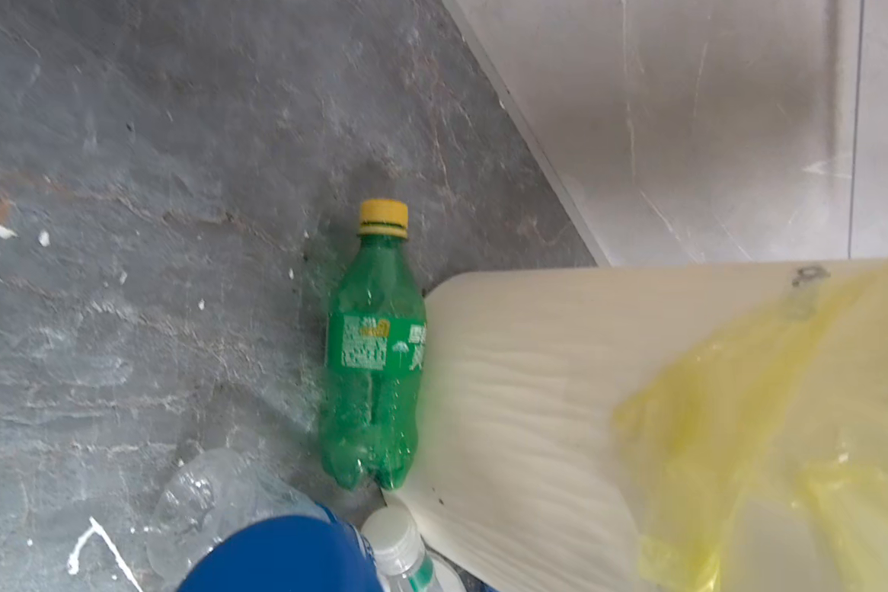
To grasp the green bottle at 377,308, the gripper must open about 0.057m.
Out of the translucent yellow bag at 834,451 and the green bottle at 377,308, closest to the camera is the translucent yellow bag.
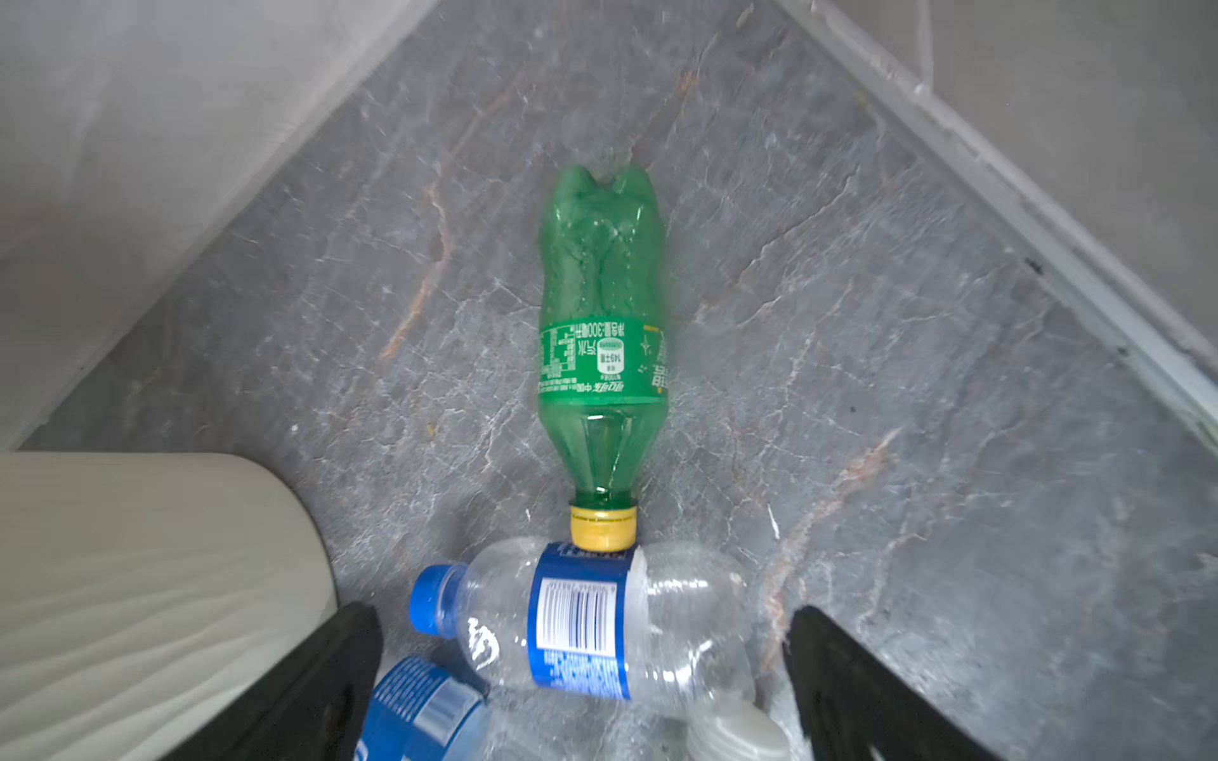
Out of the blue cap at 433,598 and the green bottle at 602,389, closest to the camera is the green bottle.
